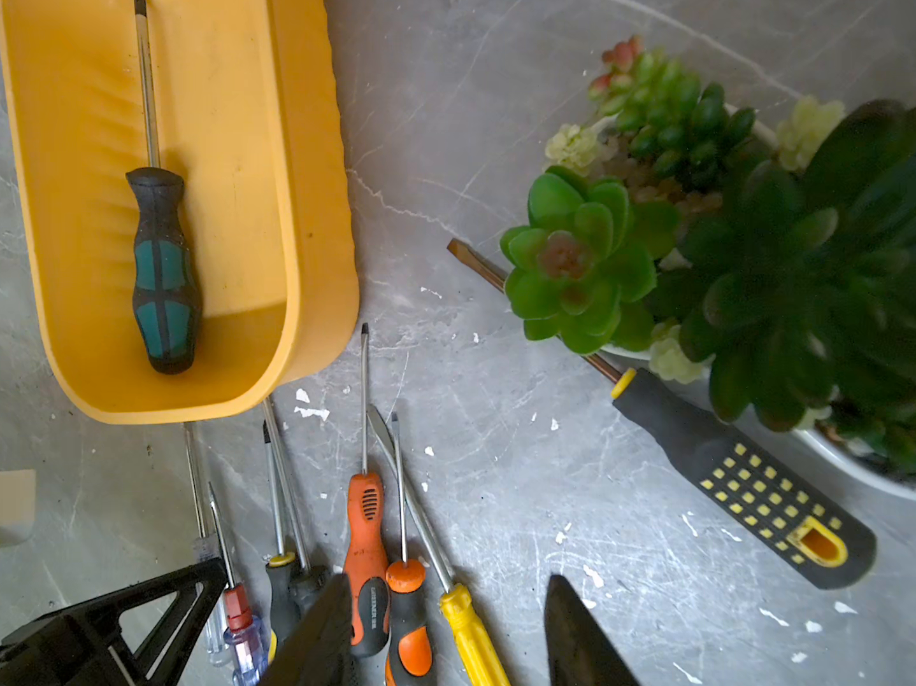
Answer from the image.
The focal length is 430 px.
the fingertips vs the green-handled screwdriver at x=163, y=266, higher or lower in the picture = lower
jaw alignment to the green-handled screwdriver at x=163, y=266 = left 0.155 metres / up 0.019 metres
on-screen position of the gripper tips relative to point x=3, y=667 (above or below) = above
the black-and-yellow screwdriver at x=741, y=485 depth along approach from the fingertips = 0.054 metres
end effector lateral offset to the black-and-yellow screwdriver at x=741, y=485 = right 0.109 metres
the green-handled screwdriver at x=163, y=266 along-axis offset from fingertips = 0.175 metres
